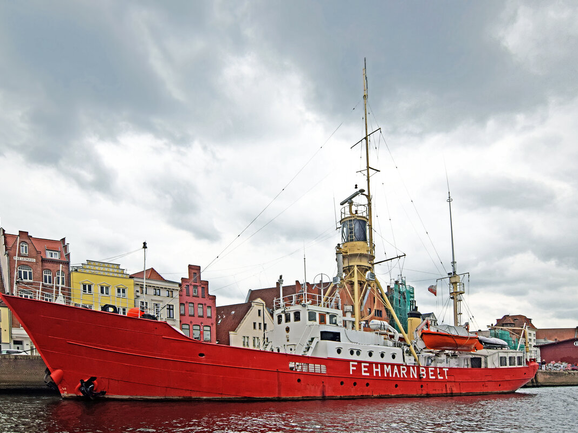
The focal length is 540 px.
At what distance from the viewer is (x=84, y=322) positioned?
21.5 metres

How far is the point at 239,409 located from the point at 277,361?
3.70 meters

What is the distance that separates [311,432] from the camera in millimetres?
17273

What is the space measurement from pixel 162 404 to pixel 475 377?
67.8 ft

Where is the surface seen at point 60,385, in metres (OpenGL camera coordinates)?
(-9.05, -6.71, -21.45)

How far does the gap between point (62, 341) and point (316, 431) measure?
35.5 ft

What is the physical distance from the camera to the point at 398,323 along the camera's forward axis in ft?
99.9

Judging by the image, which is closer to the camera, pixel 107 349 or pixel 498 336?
pixel 107 349

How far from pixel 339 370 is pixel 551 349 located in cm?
6202

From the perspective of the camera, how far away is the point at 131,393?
21701mm

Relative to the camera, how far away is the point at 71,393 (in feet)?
70.7

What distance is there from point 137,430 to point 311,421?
6202 millimetres

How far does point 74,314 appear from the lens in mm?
21504

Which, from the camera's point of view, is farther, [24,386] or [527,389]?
[527,389]

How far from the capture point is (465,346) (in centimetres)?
3293

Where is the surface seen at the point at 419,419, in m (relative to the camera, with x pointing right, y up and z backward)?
(5.12, -8.01, -21.17)

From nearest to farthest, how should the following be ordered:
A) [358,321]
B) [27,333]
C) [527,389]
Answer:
1. [27,333]
2. [358,321]
3. [527,389]

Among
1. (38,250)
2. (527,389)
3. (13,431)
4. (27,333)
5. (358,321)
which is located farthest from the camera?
(527,389)

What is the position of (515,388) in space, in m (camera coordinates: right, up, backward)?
(15.97, -12.17, -37.88)

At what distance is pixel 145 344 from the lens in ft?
72.1

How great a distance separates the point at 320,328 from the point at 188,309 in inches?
823

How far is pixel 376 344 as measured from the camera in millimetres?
29610

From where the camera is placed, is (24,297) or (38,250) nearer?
(24,297)
